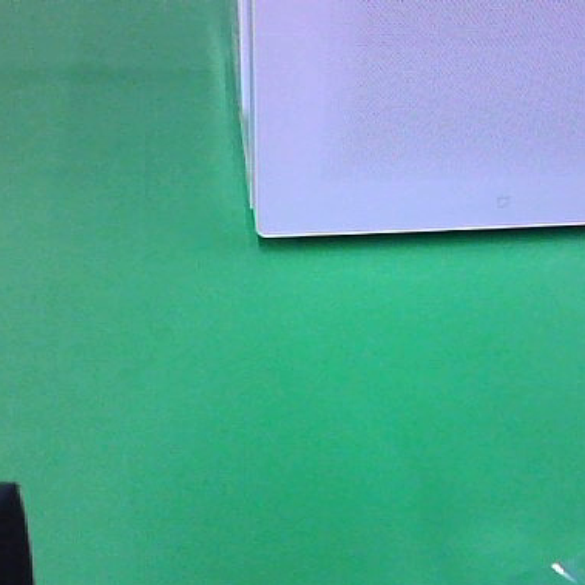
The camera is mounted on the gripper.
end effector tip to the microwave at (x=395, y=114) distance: 13.9 inches
